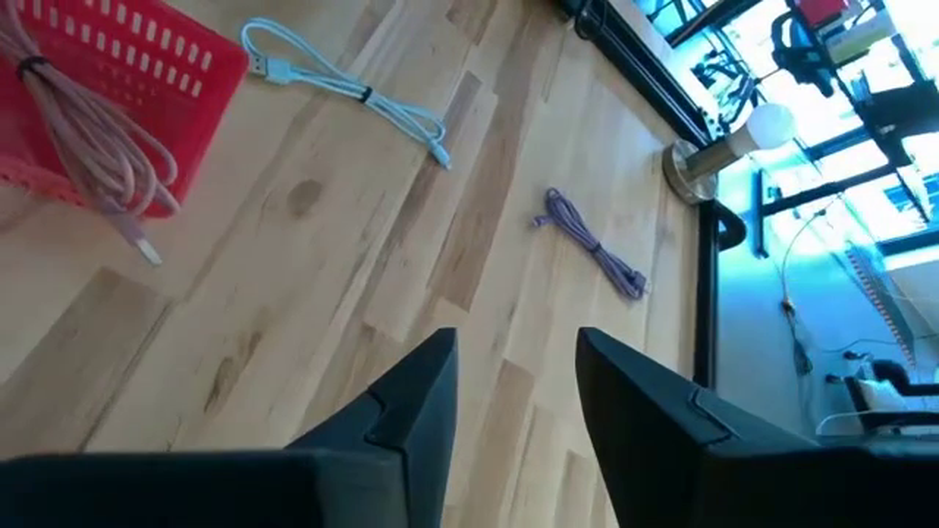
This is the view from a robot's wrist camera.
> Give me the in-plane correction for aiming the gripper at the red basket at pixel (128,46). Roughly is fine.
Left 0.21m, up 0.08m
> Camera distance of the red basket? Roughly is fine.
0.26m
